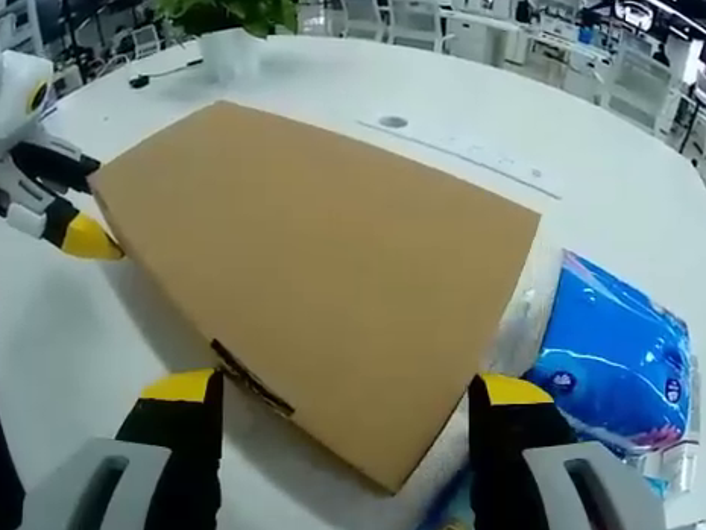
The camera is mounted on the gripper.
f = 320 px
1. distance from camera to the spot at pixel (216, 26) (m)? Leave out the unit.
0.487
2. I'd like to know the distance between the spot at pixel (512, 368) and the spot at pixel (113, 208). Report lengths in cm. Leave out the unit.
28.6
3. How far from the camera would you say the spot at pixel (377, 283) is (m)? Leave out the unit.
0.128
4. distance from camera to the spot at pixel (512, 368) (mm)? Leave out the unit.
194
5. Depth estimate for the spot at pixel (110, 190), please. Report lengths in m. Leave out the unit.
0.173
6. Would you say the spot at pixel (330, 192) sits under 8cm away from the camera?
nope
